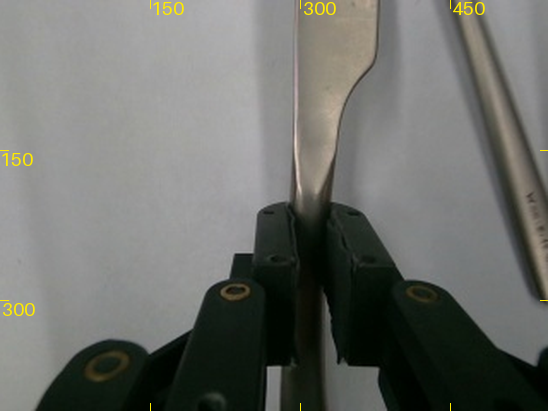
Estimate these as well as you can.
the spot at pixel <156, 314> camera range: 4.9 inches
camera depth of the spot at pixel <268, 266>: 2.9 inches
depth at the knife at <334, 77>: 3.4 inches
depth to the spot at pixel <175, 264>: 4.8 inches
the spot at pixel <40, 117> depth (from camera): 4.8 inches
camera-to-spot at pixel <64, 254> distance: 4.9 inches
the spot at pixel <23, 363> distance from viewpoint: 5.0 inches
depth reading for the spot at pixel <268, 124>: 4.7 inches
